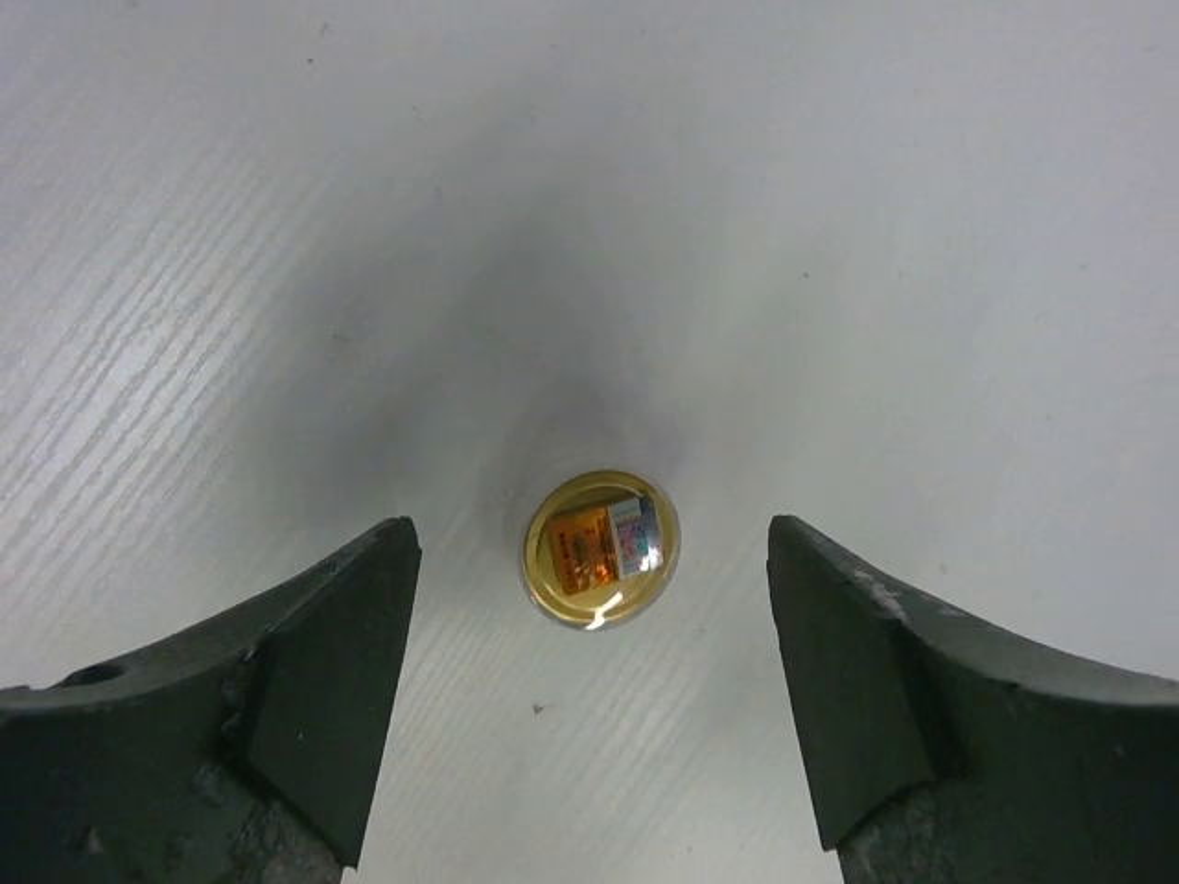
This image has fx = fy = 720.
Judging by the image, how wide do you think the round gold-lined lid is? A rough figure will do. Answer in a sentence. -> From the image, the width of the round gold-lined lid is estimated at 34 mm.
